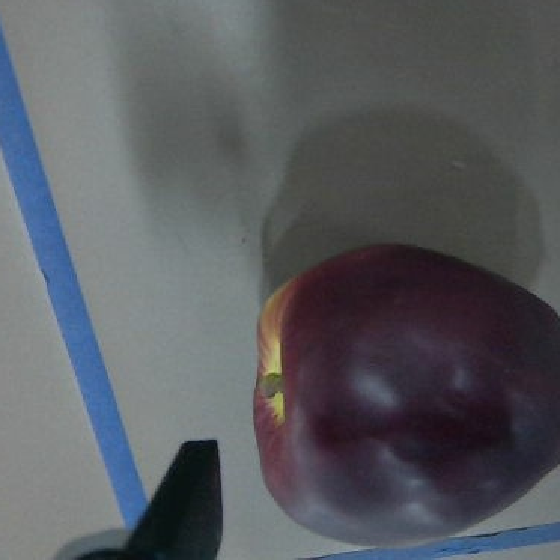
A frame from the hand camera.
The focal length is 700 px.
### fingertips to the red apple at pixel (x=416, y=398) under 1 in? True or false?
true

